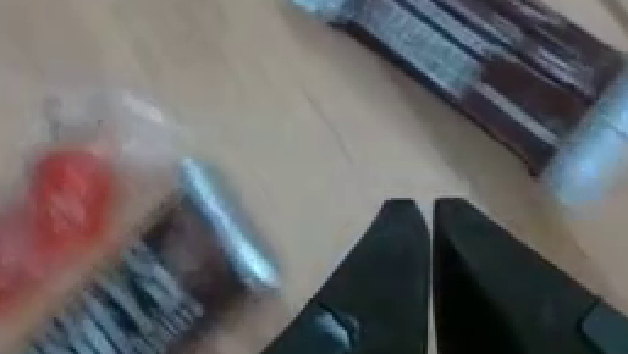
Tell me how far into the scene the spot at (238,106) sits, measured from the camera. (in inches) The range from the camera to the spot at (238,106) is 6.8 in.
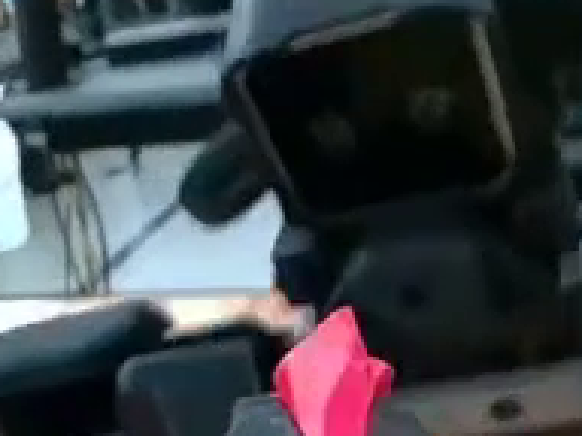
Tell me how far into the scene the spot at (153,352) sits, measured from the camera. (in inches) The range from the camera to the spot at (153,352) is 7.6 in.
